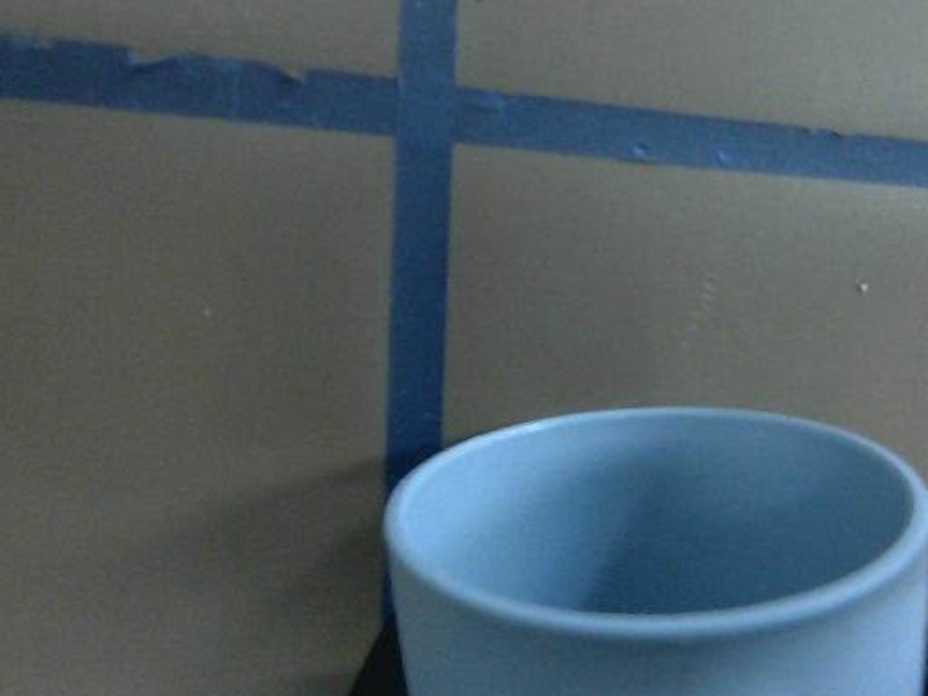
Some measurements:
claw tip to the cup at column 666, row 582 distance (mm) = 11
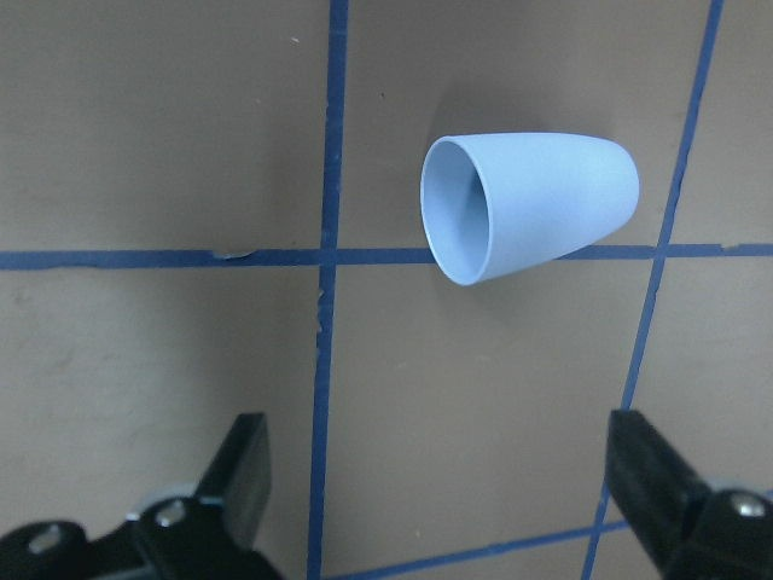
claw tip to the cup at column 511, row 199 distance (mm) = 145
